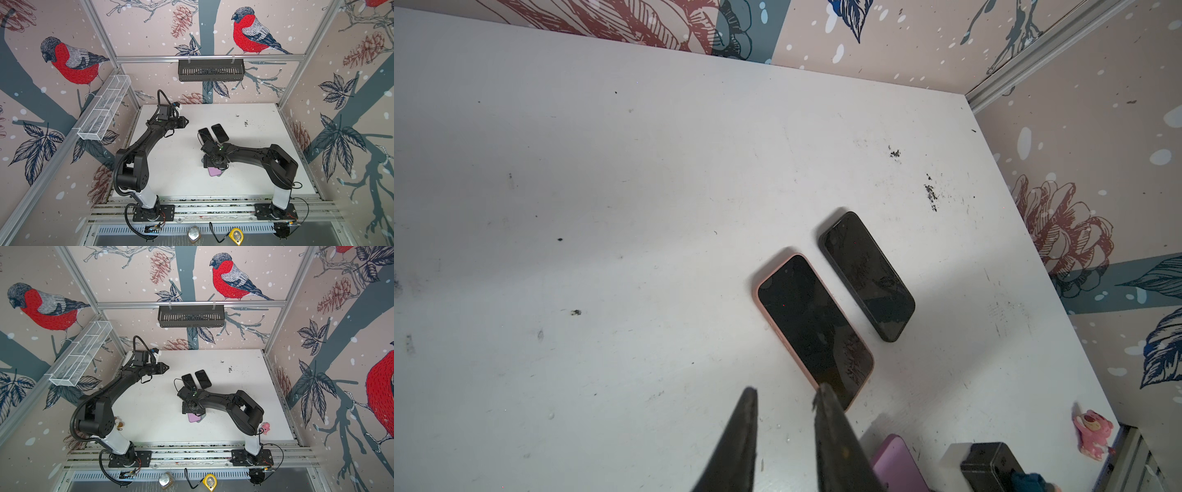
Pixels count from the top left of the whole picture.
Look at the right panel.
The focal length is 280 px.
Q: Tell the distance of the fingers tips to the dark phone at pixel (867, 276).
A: approximately 10.5 inches
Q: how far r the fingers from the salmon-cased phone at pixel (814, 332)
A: approximately 7.8 inches
